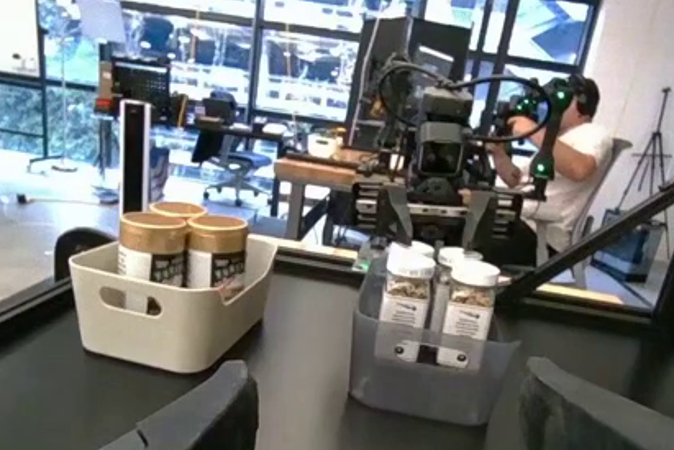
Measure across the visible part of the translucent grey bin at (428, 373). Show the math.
True span ≈ 13.3 cm
Edges: (352, 323), (501, 389)
Span in the image = √((501 - 352)² + (389 - 323)²) = 163 px
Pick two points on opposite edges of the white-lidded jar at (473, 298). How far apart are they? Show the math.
True span ≈ 3.8 cm
Edges: (449, 295), (493, 302)
Span in the image = √((493 - 449)² + (302 - 295)²) = 45 px
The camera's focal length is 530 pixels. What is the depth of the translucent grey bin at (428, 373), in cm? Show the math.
Depth = focal length × true span / span in the image = 530 × 13.3 / 163 = 43.2 cm
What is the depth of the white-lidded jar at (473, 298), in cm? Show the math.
Depth = focal length × true span / span in the image = 530 × 3.8 / 45 = 44.8 cm
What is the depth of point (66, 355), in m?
0.460
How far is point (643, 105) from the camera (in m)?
3.661
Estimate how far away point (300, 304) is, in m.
0.638
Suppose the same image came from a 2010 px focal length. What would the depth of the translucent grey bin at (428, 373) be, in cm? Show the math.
Depth = focal length × true span / span in the image = 2010 × 13.3 / 163 = 164.0 cm
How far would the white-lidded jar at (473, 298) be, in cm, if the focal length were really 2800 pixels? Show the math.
Depth = focal length × true span / span in the image = 2800 × 3.8 / 45 = 236.4 cm
